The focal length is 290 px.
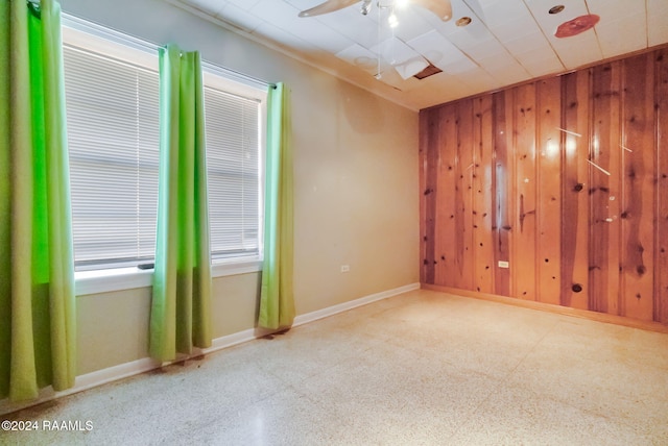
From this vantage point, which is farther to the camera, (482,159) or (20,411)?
(482,159)

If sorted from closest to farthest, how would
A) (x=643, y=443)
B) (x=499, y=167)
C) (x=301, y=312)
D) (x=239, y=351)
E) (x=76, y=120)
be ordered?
(x=643, y=443)
(x=76, y=120)
(x=239, y=351)
(x=301, y=312)
(x=499, y=167)

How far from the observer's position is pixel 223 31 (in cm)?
254

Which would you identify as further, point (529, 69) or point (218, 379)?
point (529, 69)

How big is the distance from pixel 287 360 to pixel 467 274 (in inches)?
117

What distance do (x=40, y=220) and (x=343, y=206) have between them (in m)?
2.60

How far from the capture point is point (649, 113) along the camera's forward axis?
295cm

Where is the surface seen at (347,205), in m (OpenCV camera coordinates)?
(0.16, -0.21, 3.58)

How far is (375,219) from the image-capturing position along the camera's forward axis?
3.97 meters

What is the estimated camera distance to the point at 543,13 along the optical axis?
93.2 inches

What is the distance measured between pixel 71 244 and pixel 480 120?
4.56 m

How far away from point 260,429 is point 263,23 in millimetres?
2992

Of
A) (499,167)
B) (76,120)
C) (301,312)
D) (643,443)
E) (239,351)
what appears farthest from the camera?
(499,167)

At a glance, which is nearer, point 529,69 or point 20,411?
point 20,411

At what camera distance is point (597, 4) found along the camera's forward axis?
7.42 ft

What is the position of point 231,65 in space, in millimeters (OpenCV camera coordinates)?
(-910, -1400, 2592)

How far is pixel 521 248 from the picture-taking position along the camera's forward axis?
12.3ft

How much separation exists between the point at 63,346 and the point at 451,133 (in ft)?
15.4

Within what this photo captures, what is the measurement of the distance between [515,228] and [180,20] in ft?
13.7

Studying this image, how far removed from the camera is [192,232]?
222 cm

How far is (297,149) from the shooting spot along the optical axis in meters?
3.06

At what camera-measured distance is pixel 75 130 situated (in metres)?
1.96

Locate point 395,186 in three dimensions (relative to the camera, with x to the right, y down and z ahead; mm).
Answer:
(888, -539, 4258)
